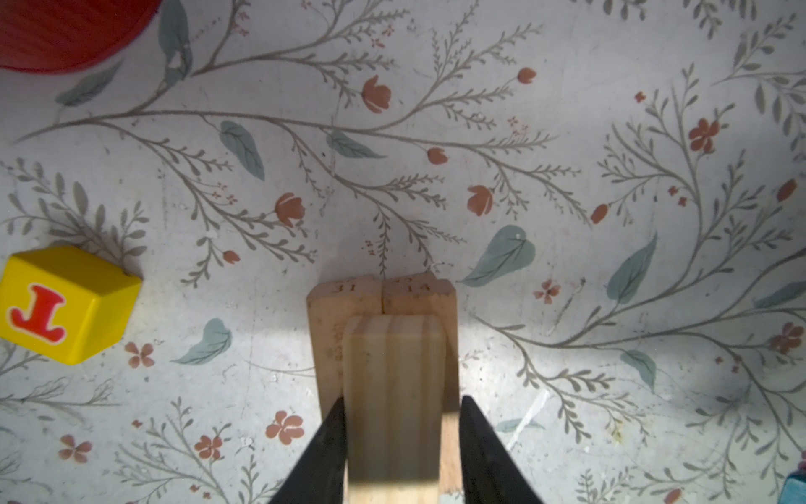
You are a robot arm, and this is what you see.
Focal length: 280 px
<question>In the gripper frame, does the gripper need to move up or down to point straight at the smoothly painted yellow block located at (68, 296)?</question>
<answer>up</answer>
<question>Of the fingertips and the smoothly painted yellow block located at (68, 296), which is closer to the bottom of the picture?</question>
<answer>the fingertips</answer>
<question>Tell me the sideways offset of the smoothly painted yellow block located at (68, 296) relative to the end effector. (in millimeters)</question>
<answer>left: 114</answer>
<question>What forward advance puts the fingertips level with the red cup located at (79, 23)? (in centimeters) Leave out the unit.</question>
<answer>5.1</answer>
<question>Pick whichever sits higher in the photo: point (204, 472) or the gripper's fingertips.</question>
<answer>the gripper's fingertips</answer>
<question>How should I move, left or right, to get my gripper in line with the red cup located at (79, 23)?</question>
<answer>left</answer>
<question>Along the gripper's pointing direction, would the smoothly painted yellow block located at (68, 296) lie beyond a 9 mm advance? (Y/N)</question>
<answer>Y</answer>
